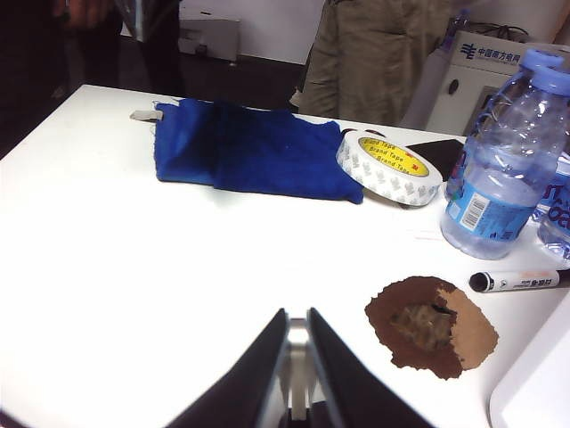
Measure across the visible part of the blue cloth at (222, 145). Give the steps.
Actual span: about 21.3 cm
Edge pixels: (155, 138), (335, 158)
Span in the image = sqrt((335 - 155)^2 + (158 - 138)^2) = 181 px
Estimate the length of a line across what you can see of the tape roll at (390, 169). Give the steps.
Actual span: about 11.7 cm
Edge pixels: (339, 147), (436, 191)
Span in the image = sqrt((436 - 339)^2 + (191 - 147)^2) = 107 px
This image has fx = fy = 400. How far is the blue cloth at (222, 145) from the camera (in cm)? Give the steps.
Depth = focal length * actual span / span in the image = 400 * 21.3 / 181 = 47.1 cm
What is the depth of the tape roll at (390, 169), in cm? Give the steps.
Depth = focal length * actual span / span in the image = 400 * 11.7 / 107 = 43.7 cm
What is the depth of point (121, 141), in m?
0.463
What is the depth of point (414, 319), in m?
0.305
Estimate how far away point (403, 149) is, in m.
0.506
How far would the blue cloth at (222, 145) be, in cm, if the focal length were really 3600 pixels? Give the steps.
Depth = focal length * actual span / span in the image = 3600 * 21.3 / 181 = 423.6 cm
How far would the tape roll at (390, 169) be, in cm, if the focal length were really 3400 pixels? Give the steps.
Depth = focal length * actual span / span in the image = 3400 * 11.7 / 107 = 371.8 cm
